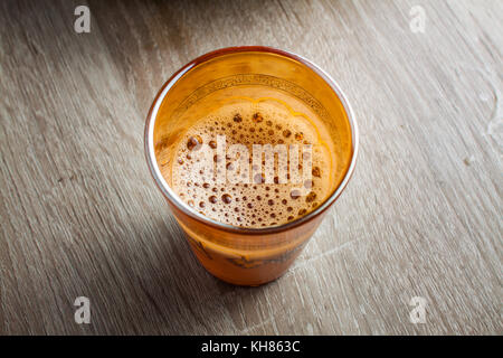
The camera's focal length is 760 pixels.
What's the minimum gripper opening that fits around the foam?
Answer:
5.5 cm
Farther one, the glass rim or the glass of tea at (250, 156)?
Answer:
The glass of tea
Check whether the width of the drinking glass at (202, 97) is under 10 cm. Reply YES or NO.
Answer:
YES
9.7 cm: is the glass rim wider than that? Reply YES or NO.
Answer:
NO
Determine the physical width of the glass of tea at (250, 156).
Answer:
6.8 cm
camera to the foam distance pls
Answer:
24.9 cm
